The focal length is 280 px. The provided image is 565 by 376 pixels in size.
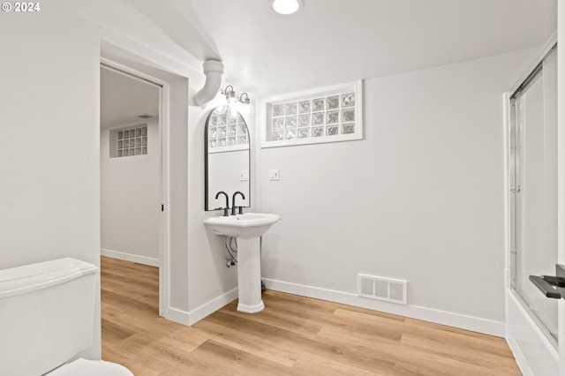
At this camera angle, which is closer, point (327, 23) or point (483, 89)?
point (327, 23)

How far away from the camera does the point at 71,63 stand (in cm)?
154

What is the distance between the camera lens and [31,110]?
54.8 inches

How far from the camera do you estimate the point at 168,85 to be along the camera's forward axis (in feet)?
7.87

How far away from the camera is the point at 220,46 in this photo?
204cm

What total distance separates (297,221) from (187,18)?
1979 mm

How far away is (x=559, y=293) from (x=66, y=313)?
68.1 inches

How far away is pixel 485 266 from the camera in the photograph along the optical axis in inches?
85.7

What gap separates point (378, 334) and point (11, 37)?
2.82 m

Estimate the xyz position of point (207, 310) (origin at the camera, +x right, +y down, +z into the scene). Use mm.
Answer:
(-656, 1063, 2463)

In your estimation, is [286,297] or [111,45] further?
[286,297]

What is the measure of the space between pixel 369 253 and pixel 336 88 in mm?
1607

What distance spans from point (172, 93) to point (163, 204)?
95 cm

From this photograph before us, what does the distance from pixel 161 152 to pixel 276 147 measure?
1165mm

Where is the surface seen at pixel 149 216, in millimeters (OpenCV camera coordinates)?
(-1934, 418, 4121)

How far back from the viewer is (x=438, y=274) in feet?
7.66

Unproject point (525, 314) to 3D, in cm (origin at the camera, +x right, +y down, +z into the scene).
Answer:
(142, 74, 166)

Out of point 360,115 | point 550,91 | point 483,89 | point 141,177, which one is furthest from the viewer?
point 141,177

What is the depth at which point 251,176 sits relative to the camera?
309cm

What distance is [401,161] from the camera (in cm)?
248

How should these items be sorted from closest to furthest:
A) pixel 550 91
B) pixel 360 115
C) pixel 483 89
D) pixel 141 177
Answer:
pixel 550 91
pixel 483 89
pixel 360 115
pixel 141 177

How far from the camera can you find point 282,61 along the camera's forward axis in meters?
2.29

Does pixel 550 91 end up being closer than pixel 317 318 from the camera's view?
Yes
